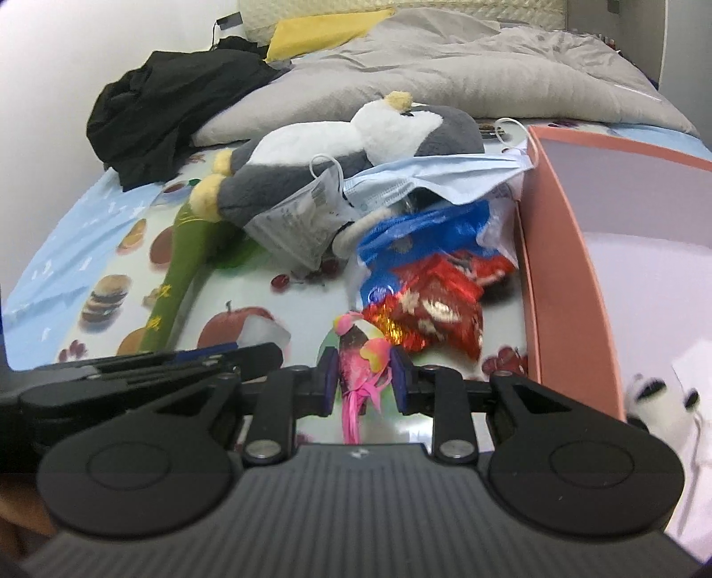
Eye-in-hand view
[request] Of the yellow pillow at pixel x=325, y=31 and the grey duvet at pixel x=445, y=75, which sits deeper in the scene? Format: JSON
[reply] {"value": "yellow pillow"}
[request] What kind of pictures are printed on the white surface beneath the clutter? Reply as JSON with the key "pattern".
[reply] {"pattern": "food and fruit"}
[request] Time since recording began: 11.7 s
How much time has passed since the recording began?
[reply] 11.7 seconds
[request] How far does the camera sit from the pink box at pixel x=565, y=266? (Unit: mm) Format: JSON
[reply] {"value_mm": 166}
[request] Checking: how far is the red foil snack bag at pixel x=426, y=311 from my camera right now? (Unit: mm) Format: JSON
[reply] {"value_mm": 235}
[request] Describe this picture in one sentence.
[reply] A black gripper holds a small pink and yellow item above a surface with food pictures on it, cluttered with a plush toy, a face mask, shiny packets and an open box, with a bed behind.
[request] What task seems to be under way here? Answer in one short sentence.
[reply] The gripper seems to be picking up a small item from the cluttered surface, perhaps to put it in the box.
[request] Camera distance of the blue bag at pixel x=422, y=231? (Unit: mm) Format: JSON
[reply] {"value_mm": 271}
